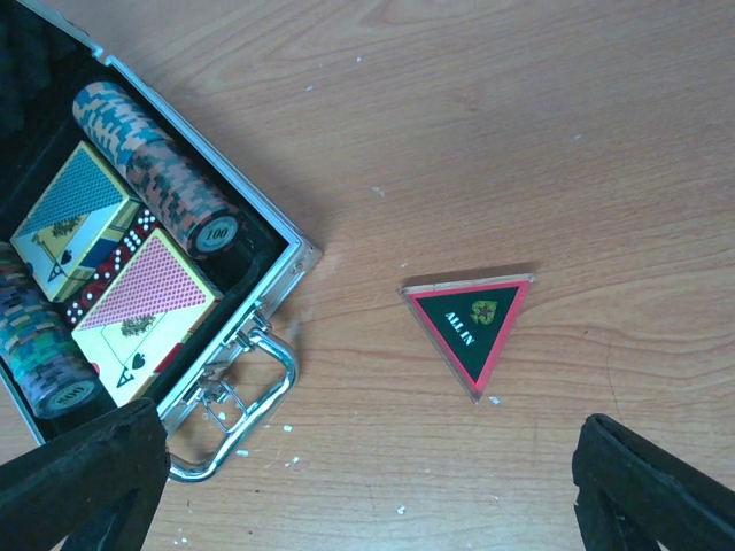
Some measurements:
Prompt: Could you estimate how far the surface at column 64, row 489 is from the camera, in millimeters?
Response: 66 mm

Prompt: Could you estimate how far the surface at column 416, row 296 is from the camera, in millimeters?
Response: 237 mm

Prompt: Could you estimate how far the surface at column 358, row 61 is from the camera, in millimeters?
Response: 273 mm

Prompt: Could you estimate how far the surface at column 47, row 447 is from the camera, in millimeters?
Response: 68 mm

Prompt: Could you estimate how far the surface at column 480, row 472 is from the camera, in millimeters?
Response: 218 mm

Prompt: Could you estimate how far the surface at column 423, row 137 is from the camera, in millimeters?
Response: 252 mm

